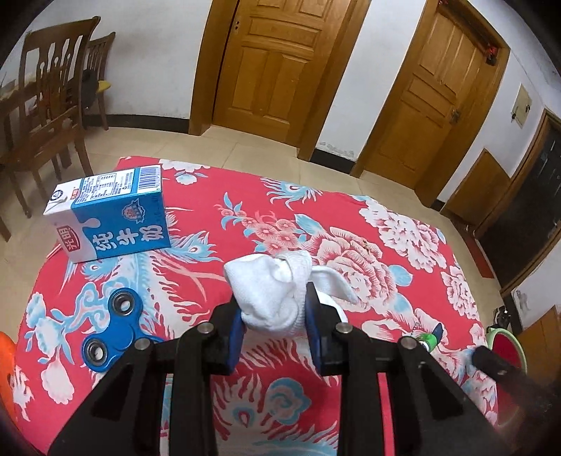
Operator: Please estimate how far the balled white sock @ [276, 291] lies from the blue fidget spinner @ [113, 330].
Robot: 4.9in
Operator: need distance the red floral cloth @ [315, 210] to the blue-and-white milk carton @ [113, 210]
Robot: 8.8in
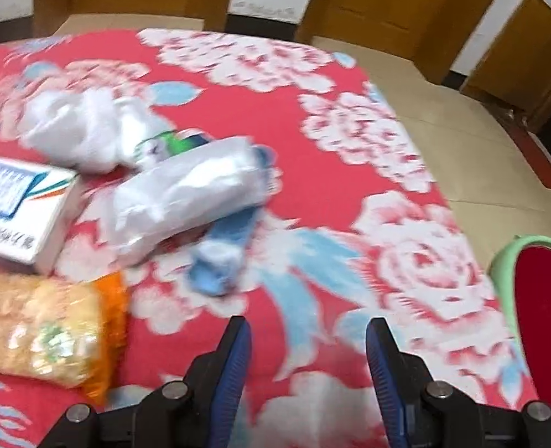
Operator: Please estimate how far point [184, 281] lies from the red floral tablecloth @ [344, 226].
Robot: 3.6in
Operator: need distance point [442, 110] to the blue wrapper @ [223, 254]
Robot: 73.2in
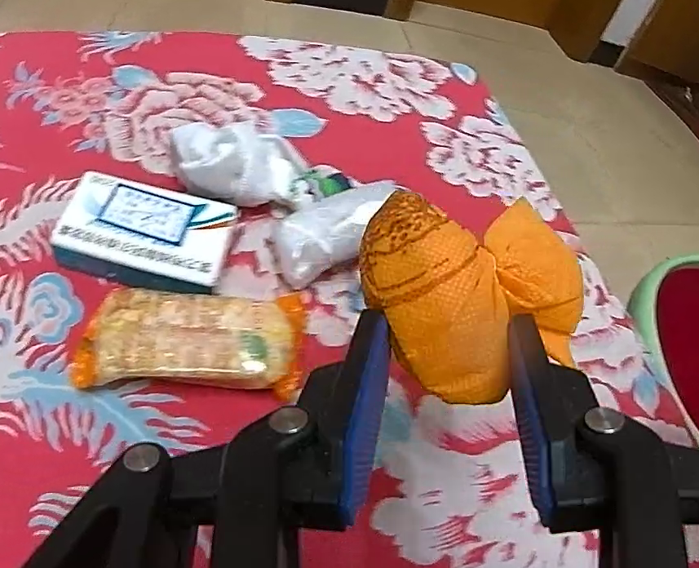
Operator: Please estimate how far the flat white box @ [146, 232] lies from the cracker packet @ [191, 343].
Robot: 2.5in
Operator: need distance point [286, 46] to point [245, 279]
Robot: 9.2in
